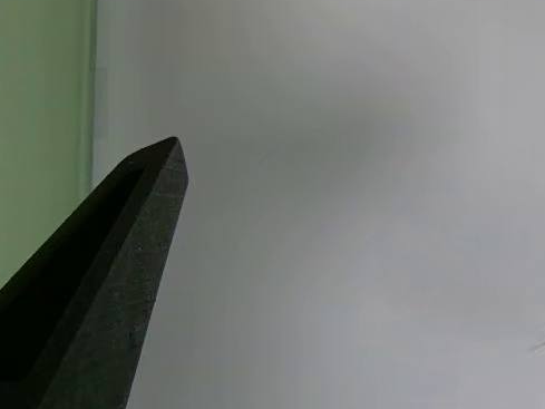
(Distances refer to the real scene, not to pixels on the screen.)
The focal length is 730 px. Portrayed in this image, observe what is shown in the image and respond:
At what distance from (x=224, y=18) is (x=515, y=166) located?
145 millimetres

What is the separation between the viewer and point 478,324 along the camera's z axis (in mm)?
304

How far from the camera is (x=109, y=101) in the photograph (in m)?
0.33

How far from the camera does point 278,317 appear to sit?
1.037 ft

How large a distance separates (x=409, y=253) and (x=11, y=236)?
171 millimetres

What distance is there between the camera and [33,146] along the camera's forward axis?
1.097 feet

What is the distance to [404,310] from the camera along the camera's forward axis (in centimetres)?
30.9

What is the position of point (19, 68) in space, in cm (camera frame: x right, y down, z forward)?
(-10.8, -6.0, 33.8)

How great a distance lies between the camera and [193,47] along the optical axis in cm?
33.0

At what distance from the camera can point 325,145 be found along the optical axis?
31.9cm

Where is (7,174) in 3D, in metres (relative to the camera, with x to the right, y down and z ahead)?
(-0.111, -0.013, 0.335)

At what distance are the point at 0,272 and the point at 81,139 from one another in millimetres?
66

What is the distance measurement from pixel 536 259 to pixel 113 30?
0.21m

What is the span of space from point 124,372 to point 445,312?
0.23 m

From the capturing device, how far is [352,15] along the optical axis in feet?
1.06

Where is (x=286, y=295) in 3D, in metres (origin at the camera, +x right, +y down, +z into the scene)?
(0.008, 0.039, 0.316)

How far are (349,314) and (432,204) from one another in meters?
0.06

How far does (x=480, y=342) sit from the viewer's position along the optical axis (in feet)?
1.00
